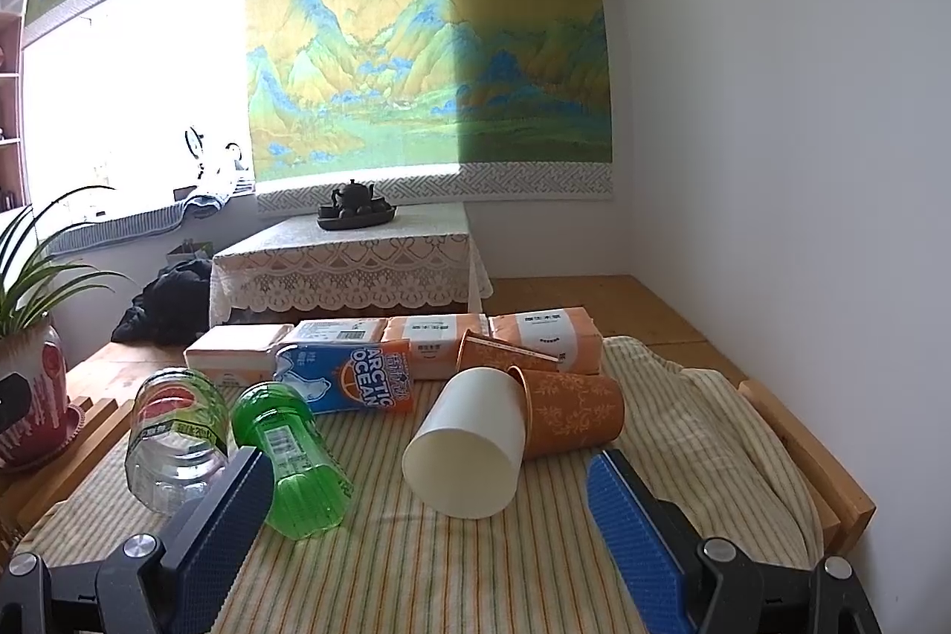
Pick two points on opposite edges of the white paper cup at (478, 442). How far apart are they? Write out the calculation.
Physical span ≈ 10.7 cm
Edges: (436, 510), (517, 381)
Apparent span = sqrt((517 - 436)^2 + (510 - 381)^2) = 152 px
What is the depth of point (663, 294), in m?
1.489
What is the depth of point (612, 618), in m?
0.198
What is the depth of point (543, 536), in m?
0.265
